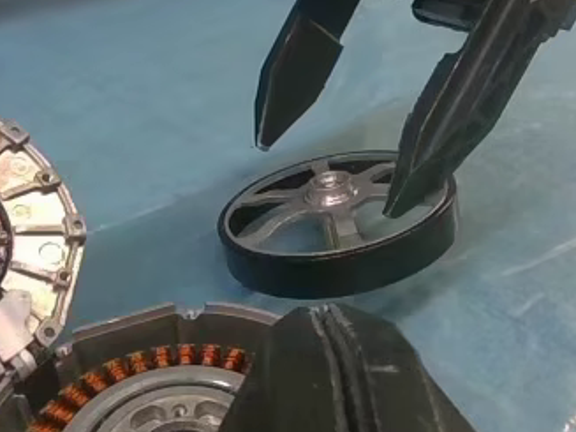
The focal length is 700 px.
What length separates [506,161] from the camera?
0.34 metres

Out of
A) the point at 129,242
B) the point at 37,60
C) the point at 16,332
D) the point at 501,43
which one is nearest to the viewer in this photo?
the point at 16,332

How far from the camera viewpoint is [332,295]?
220 mm

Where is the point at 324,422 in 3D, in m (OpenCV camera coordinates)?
(0.004, 0.021, 0.070)

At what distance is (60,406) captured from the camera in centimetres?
16.4

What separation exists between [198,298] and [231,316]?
0.06 metres

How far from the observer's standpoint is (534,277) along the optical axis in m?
0.27

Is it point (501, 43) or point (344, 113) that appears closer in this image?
point (501, 43)

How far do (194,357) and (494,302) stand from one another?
0.402 feet

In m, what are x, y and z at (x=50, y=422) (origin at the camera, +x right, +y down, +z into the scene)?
(-0.056, 0.049, 0.159)

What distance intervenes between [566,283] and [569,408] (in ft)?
0.20

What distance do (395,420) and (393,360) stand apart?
0.41 inches

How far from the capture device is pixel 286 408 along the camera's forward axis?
0.07 metres

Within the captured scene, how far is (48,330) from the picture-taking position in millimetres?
171

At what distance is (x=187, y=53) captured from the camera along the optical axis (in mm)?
445

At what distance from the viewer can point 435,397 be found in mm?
76

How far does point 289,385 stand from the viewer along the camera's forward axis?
0.08m

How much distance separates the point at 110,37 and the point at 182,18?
6.0 centimetres

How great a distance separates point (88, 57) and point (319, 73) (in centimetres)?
21.9

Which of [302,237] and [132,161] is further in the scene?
[132,161]

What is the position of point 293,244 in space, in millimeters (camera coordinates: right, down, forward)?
(2, 10, 239)

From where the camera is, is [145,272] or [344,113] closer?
[145,272]

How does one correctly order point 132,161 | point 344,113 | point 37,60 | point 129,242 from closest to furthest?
point 129,242, point 132,161, point 344,113, point 37,60
